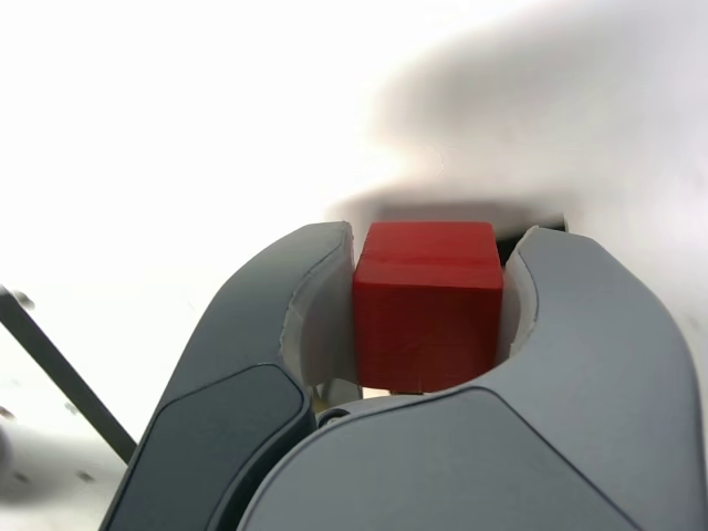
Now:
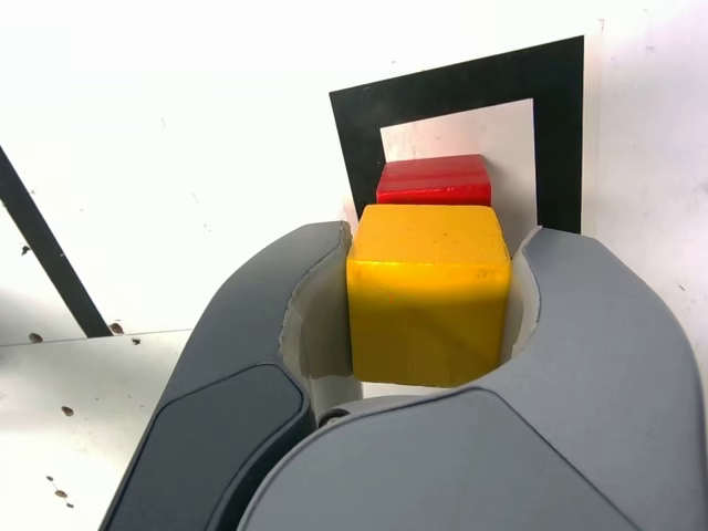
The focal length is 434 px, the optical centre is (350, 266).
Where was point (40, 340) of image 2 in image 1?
[89, 477]
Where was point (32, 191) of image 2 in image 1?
[75, 364]
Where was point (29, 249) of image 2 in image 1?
[74, 408]
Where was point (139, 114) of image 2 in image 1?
[170, 301]
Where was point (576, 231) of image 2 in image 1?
hidden
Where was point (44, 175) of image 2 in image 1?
[85, 351]
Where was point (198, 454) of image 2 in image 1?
on the gripper
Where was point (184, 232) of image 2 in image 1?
hidden
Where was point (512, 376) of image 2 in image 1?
on the gripper
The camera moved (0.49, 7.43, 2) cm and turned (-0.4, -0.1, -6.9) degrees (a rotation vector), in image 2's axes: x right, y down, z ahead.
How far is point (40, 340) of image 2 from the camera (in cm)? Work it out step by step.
Same point in image 1: (89, 477)
Lens distortion: small
Without the rotation = (89, 477) rotated by (0.4, 0.1, 6.9) degrees = (68, 440)
Shift in y = 440 − 340 = 100 px
Pixels from centre = 440 − 266 = 174 px
Depth = (focal length × move down − pixels from centre × move ahead) ÷ shift = (434 × 7.43 − 174 × 2) ÷ 100 = (3224.62 − 348) ÷ 100 = 2876.62 ÷ 100 = 28.8 cm
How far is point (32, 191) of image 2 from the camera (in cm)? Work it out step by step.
Same point in image 1: (75, 364)
Lens distortion: small
Without the rotation = (75, 364) rotated by (0.4, 0.1, 6.9) degrees = (67, 327)
Shift in y = 327 − 191 = 136 px
Pixels from centre = 327 − 266 = 61 px
Depth = (focal length × move down − pixels from centre × move ahead) ÷ shift = (434 × 7.43 − 61 × 2) ÷ 136 = (3224.62 − 122) ÷ 136 = 3102.62 ÷ 136 = 22.8 cm
